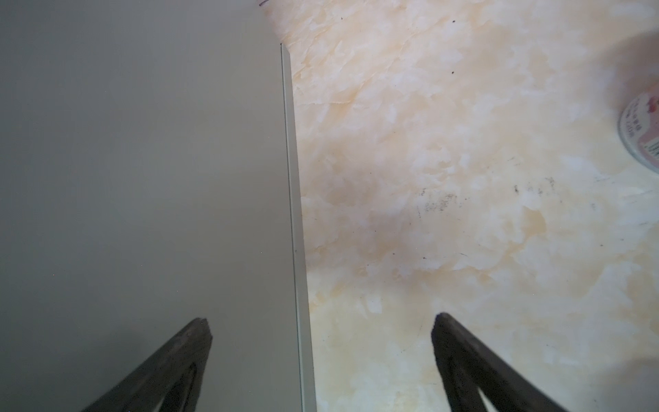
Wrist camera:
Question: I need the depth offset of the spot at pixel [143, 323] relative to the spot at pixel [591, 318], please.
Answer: Just about -5.3 cm.

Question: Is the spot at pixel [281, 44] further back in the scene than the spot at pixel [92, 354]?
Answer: Yes.

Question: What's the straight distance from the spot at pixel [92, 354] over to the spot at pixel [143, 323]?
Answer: roughly 1.7 cm

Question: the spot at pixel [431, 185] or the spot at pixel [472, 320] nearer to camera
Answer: The spot at pixel [472, 320], I think.

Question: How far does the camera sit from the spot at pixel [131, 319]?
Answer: Roughly 9.1 cm.

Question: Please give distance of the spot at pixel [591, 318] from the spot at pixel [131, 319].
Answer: Estimated: 25.5 cm.

